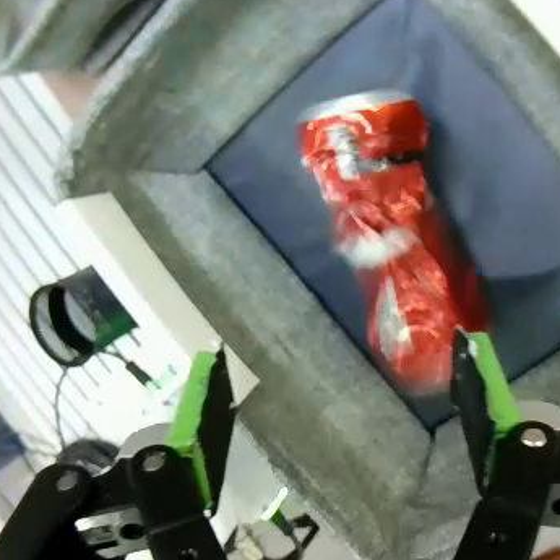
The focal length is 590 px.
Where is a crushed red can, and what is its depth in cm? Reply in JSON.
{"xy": [364, 142], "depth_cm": 28.2}
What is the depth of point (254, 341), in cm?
33.3
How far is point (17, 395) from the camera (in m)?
0.678
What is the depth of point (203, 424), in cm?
11.6
